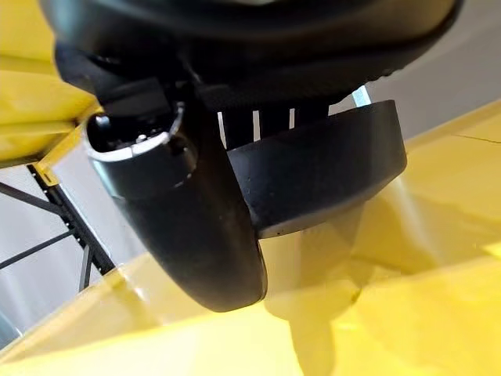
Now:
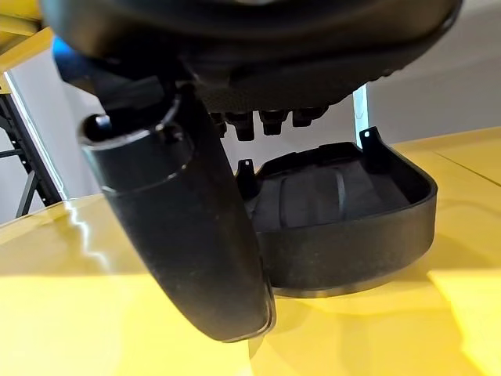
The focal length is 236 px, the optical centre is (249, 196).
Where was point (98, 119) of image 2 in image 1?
on the gripper
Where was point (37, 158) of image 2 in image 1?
[89, 232]
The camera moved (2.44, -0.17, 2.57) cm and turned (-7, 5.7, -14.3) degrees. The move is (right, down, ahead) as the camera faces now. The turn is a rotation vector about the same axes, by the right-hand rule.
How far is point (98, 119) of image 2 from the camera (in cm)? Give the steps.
Match in image 1: it moves with the camera, so can't triangulate
Estimated depth ≈ 5.2 cm
